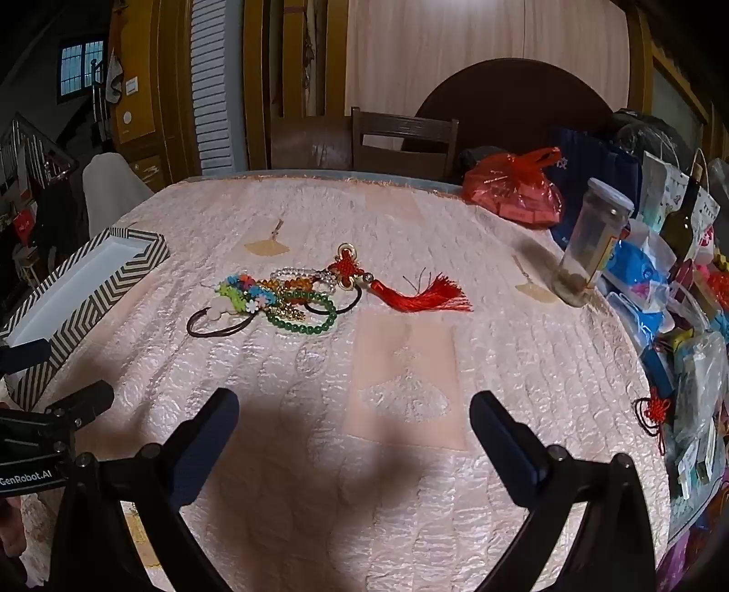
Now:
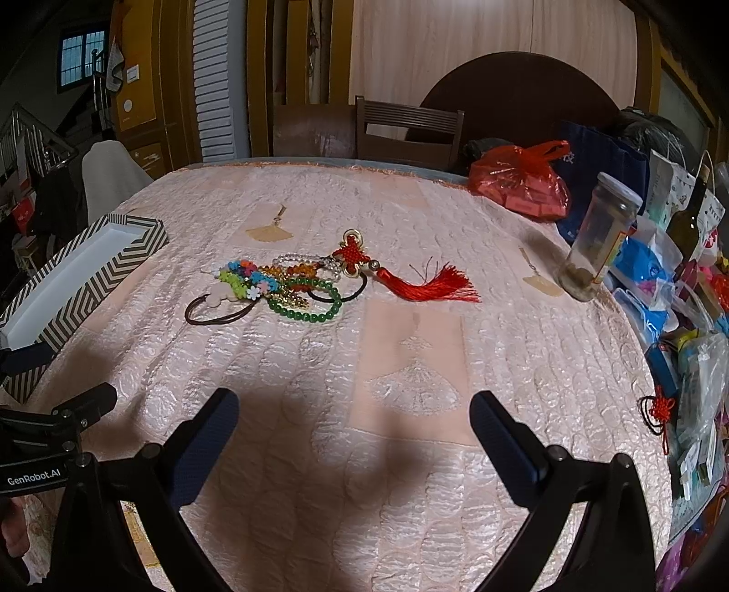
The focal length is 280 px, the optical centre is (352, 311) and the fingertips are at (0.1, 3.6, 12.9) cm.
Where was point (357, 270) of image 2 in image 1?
[351, 282]
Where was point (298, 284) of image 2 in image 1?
[295, 297]
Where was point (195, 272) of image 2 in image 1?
[196, 286]
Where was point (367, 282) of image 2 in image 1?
[361, 294]
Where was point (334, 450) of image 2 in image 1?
[328, 455]
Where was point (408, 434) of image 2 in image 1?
[400, 440]
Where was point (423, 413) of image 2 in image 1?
[415, 420]
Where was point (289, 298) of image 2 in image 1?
[286, 311]
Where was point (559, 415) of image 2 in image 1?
[551, 420]
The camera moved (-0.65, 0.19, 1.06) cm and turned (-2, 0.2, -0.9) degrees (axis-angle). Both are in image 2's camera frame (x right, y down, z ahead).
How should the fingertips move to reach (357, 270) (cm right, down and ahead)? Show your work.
In image 1: (351, 282)
Lens distortion: small
Corrected for the turn = (351, 282) rotated by (2, -0.2, 0.9) degrees = (351, 272)
Disparity in x = 351 - 357 = -6 px, too small to triangulate
Estimated depth ≈ 29.5 cm
Right of the camera = (x - centre x) * depth / focal length = (357 - 352) * 29.5 / 280 = 0.5 cm
Down from the camera = (y - centre y) * depth / focal length = (270 - 311) * 29.5 / 280 = -4.3 cm
Offset = (right, down, depth) - fingertips = (0.5, -4.3, 29.5) - (0.1, 3.6, 12.9) = (0.4, -7.9, 16.6) cm
Would closing now pinch that exact spot? no
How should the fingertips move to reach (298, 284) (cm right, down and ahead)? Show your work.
In image 1: (295, 297)
Lens distortion: small
Corrected for the turn = (295, 297) rotated by (2, -0.2, 0.9) degrees = (294, 286)
Disparity in x = 294 - 298 = -4 px, too small to triangulate
Estimated depth ≈ 27.5 cm
Right of the camera = (x - centre x) * depth / focal length = (298 - 352) * 27.5 / 280 = -5.3 cm
Down from the camera = (y - centre y) * depth / focal length = (284 - 311) * 27.5 / 280 = -2.7 cm
Offset = (right, down, depth) - fingertips = (-5.3, -2.7, 27.5) - (0.1, 3.6, 12.9) = (-5.4, -6.3, 14.6) cm
Would closing now pinch that exact spot? no
